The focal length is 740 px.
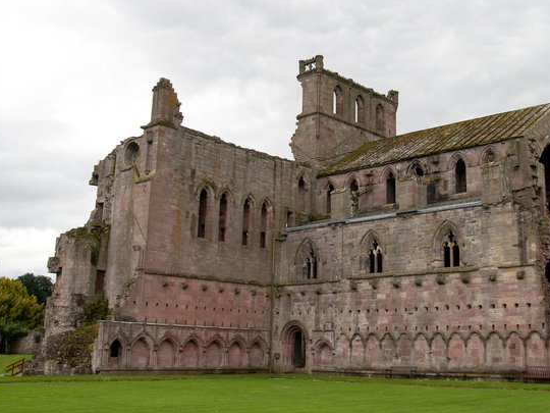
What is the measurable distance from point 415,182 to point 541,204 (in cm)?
664

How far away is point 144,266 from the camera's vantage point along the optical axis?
3844cm

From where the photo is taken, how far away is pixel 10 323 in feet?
236

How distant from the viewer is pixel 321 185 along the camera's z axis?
158 feet

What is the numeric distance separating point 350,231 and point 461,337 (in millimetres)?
9078

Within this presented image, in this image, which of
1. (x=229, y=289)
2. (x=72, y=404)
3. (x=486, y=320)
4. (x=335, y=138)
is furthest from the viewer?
(x=335, y=138)

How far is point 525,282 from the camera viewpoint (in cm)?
3336

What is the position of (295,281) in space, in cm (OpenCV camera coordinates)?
(123, 440, 4346)

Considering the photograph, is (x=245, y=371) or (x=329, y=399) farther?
(x=245, y=371)

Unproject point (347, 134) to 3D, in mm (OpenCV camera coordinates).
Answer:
(5160, -5127, 52248)

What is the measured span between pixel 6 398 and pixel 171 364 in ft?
58.2

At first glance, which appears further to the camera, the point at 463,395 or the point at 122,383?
the point at 122,383

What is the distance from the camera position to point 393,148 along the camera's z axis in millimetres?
46598

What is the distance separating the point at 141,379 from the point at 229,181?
1458 cm

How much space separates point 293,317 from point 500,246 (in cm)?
1362

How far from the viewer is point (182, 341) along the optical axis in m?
39.3

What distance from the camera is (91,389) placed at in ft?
84.0

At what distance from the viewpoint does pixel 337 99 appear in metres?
52.8

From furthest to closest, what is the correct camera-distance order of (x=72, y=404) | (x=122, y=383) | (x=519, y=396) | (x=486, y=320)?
(x=486, y=320) > (x=122, y=383) > (x=519, y=396) > (x=72, y=404)

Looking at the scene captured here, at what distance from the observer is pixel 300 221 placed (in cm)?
4688

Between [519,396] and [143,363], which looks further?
[143,363]

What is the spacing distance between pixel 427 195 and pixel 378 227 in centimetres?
377

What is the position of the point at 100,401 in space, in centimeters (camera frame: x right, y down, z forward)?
(-469, 524, 2052)
